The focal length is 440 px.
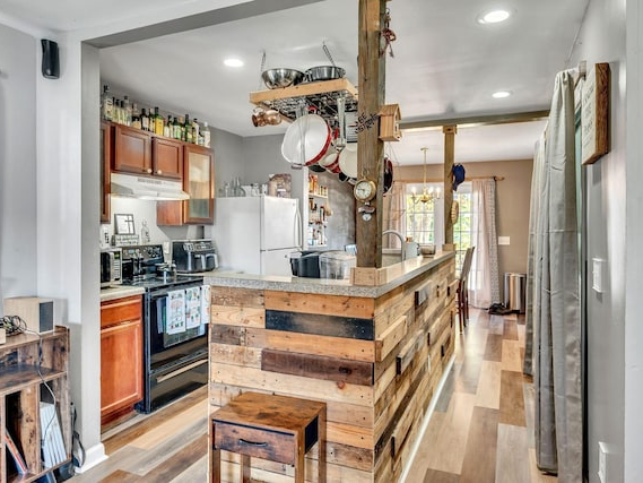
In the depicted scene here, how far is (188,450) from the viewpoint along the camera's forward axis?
2.65 meters

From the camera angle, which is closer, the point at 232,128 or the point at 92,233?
the point at 92,233

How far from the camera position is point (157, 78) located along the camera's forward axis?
342 cm

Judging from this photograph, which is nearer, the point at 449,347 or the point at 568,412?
the point at 568,412

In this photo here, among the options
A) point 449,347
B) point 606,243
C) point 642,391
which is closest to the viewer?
point 642,391

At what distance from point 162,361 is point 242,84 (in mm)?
2273

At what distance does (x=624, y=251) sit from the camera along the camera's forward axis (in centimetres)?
147

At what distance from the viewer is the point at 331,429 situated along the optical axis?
1.88m

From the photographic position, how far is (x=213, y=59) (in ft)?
10.0

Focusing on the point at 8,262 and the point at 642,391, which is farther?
the point at 8,262

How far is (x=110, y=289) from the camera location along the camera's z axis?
3094 millimetres

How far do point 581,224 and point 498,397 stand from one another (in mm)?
1766

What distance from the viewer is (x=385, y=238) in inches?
310

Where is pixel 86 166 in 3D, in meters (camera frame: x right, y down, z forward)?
(-1.36, -0.43, 2.52)

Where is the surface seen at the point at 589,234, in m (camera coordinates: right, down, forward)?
(1.32, -0.03, 2.16)

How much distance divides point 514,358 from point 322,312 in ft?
11.4

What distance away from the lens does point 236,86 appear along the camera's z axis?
11.8 ft

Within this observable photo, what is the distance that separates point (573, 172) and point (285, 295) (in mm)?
1514

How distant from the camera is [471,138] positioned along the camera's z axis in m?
5.62

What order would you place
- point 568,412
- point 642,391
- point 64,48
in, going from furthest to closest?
point 64,48 > point 568,412 > point 642,391

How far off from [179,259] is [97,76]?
79.5 inches

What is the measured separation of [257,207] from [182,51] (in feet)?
5.91

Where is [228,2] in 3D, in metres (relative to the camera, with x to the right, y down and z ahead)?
(-0.45, -1.16, 2.14)
